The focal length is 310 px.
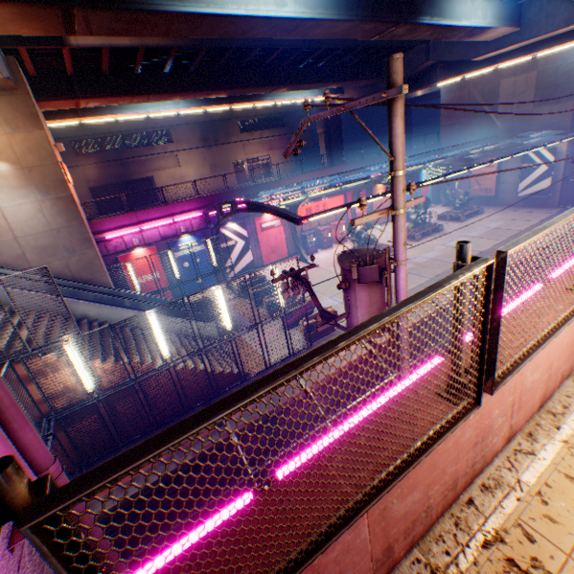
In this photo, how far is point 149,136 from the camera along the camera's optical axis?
39.1 metres

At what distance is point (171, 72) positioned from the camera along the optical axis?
19.6 metres

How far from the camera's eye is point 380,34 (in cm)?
1570

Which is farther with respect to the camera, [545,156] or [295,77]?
[545,156]

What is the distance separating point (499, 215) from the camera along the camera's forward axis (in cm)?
3031

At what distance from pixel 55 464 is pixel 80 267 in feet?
53.4

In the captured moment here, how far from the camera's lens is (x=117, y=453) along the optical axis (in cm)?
1154

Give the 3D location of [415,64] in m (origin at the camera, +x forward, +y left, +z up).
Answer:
(25.59, -10.85, 18.79)

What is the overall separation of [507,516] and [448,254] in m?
23.8

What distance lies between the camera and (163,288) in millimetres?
19629

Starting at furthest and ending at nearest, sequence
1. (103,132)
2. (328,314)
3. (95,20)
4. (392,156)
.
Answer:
1. (103,132)
2. (95,20)
3. (328,314)
4. (392,156)

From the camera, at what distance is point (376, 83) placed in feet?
96.0

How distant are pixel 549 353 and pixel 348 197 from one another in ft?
96.7

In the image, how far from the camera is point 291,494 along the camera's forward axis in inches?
80.1

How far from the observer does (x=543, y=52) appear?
2041 centimetres

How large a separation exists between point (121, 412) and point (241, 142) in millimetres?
41879

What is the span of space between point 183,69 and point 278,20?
11033mm

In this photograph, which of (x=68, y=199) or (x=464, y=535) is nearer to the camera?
(x=464, y=535)

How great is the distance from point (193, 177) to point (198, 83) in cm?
2265

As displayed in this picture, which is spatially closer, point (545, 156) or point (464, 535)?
point (464, 535)

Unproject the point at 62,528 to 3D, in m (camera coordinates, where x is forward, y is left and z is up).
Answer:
(0.94, 0.68, -0.73)

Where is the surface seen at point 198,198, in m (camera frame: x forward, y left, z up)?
(23.24, 6.70, 6.72)

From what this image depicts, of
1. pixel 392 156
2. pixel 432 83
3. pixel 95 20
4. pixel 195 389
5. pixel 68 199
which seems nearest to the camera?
pixel 392 156
